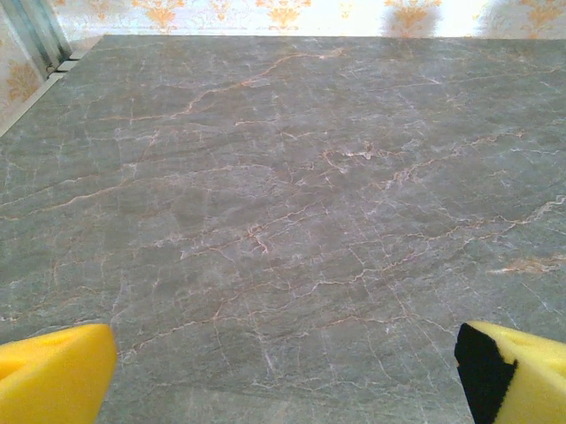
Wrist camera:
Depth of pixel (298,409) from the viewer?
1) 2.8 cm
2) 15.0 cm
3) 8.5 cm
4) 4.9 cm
2)
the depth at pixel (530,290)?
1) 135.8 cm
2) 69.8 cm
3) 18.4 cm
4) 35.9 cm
3)
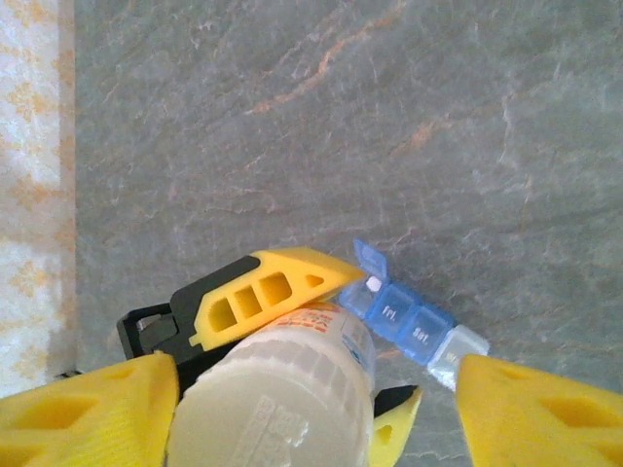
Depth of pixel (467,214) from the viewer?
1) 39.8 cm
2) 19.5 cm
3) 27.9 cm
3)
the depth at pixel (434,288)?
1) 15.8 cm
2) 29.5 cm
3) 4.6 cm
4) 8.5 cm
2)
